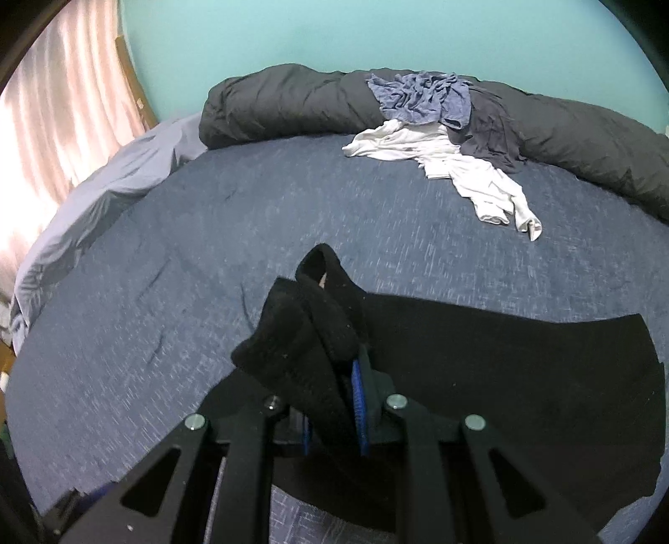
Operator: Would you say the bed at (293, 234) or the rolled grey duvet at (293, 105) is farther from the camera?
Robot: the rolled grey duvet
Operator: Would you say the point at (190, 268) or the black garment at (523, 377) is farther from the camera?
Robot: the point at (190, 268)
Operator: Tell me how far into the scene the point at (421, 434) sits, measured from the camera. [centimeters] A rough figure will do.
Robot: about 6 cm
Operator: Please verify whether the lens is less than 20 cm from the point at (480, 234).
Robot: no
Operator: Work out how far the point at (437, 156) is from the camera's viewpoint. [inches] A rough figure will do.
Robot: about 17 in
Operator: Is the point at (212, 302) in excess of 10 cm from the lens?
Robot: yes
